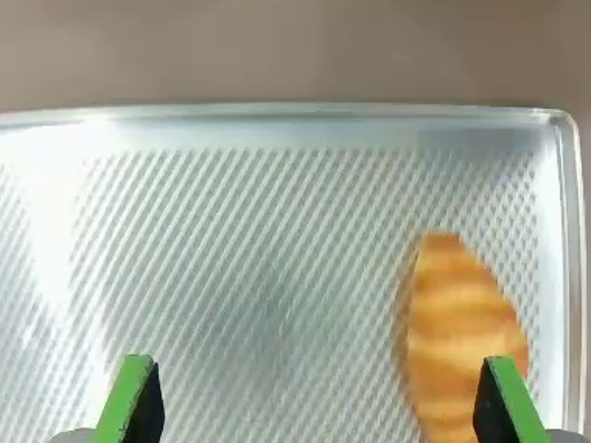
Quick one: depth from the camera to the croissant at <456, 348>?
28.1 cm
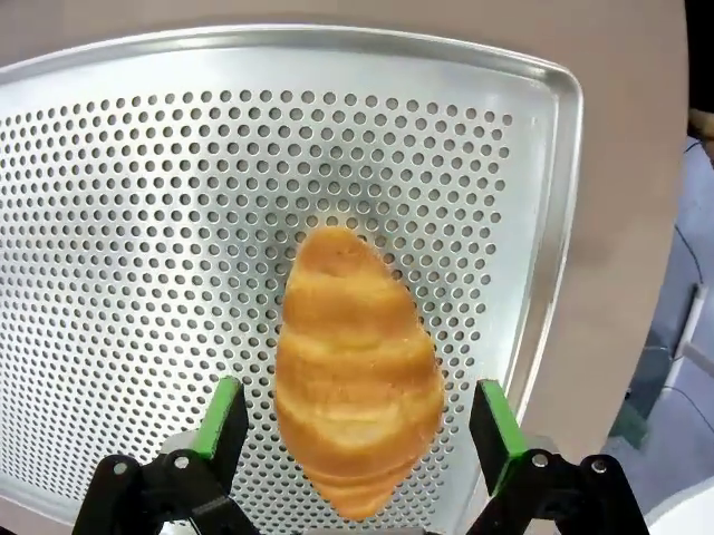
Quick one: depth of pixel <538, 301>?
17.4 cm
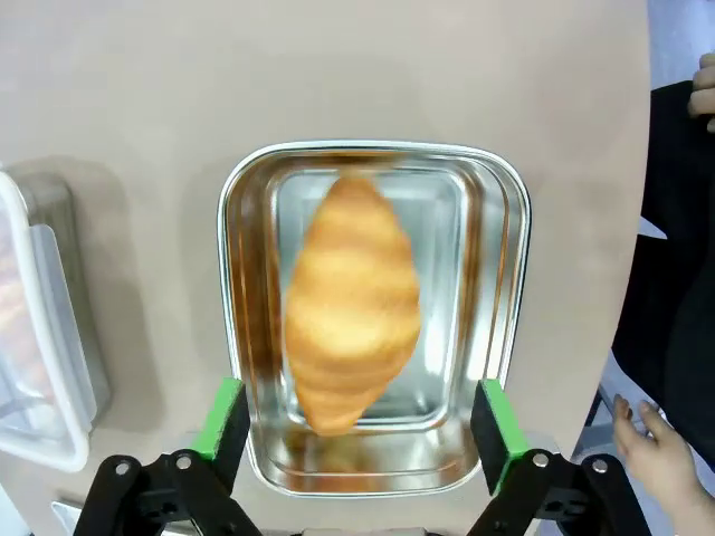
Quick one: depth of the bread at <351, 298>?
17.0 cm
